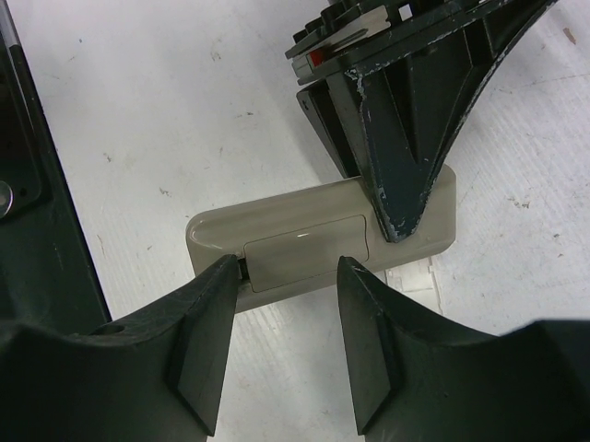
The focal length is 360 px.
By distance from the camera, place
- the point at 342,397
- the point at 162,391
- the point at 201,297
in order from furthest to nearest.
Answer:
the point at 342,397
the point at 201,297
the point at 162,391

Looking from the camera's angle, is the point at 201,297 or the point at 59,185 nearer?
the point at 201,297

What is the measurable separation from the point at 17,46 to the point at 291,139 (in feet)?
0.797

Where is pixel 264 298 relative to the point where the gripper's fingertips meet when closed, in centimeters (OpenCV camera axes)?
(-1.0, 1.6, 0.9)

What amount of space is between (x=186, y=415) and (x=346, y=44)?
123 mm

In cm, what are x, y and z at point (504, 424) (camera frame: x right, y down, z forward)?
(2.4, 2.4, 4.1)

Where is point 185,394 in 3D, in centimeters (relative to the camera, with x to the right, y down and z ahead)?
(-2.3, 3.8, 7.8)

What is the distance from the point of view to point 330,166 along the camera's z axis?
9.23 inches

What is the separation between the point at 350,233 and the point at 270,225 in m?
0.036

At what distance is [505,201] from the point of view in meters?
0.215

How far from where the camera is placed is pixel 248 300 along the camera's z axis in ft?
0.513

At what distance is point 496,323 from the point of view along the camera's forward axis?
20.5cm

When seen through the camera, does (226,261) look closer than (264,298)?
Yes

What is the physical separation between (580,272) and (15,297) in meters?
0.362

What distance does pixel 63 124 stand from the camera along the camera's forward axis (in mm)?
271

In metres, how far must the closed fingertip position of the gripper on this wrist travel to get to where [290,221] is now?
0.019

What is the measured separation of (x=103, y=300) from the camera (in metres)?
0.244

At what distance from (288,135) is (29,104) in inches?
8.12

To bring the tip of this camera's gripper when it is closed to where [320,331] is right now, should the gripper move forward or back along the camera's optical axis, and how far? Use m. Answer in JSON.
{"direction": "forward", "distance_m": 0.069}

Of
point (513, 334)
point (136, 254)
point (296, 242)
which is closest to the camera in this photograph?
point (513, 334)

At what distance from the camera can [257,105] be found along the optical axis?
0.249 meters

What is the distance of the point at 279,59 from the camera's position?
0.252 metres

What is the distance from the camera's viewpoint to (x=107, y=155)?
0.856 feet

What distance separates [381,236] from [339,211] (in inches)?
0.95

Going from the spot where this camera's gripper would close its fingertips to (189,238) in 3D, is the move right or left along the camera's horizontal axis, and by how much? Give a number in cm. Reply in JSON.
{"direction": "left", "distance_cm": 4.0}

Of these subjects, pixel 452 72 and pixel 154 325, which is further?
pixel 452 72

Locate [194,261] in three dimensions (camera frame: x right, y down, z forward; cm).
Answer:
(-4.2, 1.8, 15.2)
